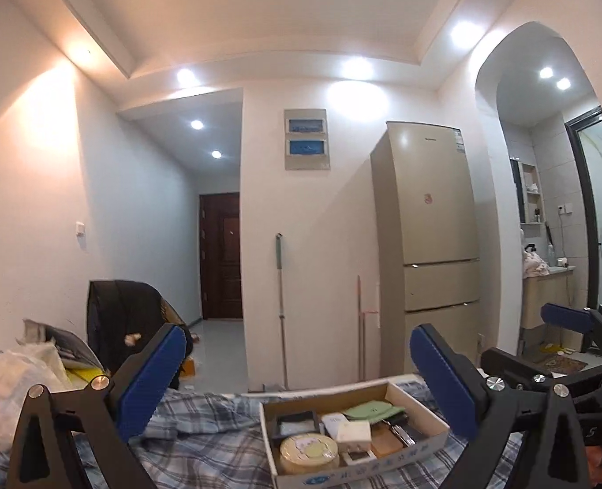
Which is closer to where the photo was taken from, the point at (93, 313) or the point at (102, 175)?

Comparing the point at (93, 313) with the point at (102, 175), the nearer to the camera is the point at (93, 313).

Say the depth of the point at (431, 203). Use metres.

Relative to the camera, the point at (431, 203) sits at a depth of 1.36 metres.

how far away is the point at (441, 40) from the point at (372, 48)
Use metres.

The point at (372, 48) and the point at (441, 40) sit about 0.55 metres from each other.

